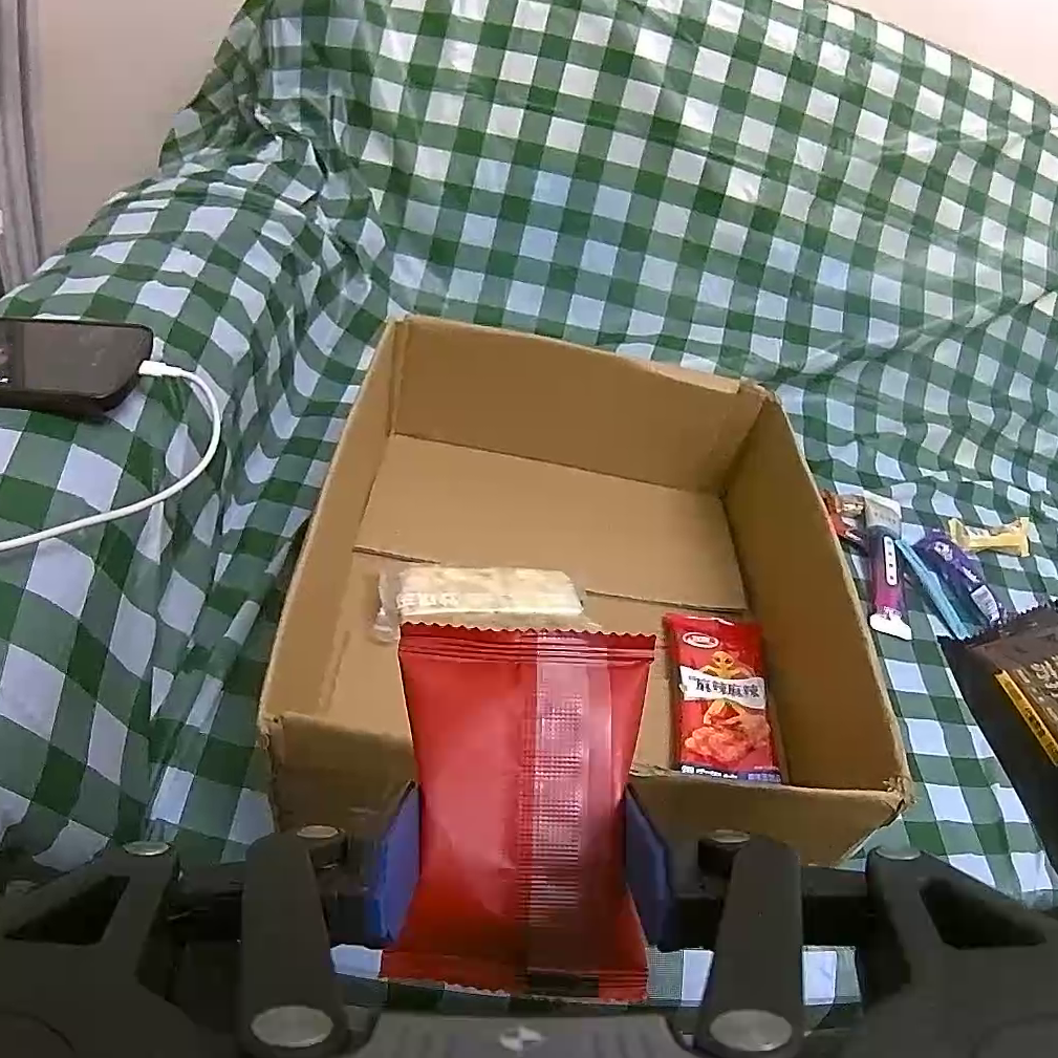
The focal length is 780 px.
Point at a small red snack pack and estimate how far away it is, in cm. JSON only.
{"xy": [721, 697], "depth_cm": 43.2}
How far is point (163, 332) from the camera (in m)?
0.41
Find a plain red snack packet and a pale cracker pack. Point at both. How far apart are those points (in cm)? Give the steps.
Plain red snack packet: pixel (522, 749), depth ≈ 14.6 cm
Pale cracker pack: pixel (486, 592), depth ≈ 43.4 cm
Difference across the image ≈ 4.2 cm
Depth difference = 43.4 - 14.6 = 28.8 cm
Straight-line distance = √(difference across the image² + depth difference²) = √(4.2² + 28.8²) = 29.1 cm
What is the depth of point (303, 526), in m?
0.51
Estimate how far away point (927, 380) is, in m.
0.72
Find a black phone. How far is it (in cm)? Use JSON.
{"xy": [15, 365], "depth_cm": 32.4}
